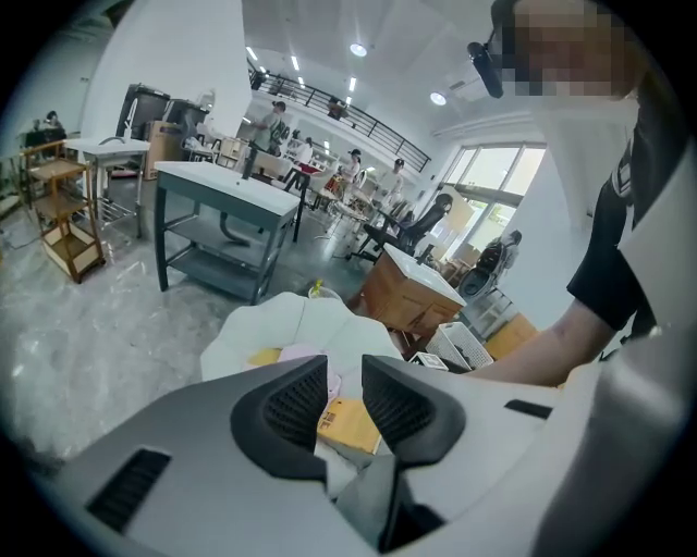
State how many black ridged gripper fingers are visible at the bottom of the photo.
Two gripper fingers
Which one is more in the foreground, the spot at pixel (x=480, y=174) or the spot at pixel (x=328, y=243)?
spot at pixel (x=328, y=243)
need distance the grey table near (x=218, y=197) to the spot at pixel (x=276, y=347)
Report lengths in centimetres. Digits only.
70.5
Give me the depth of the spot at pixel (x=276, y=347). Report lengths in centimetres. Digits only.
68.3
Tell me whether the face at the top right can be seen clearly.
No, the face is covered by pixelation.
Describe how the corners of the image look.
Dark, with black vignetting
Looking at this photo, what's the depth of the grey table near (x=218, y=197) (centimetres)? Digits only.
54.1
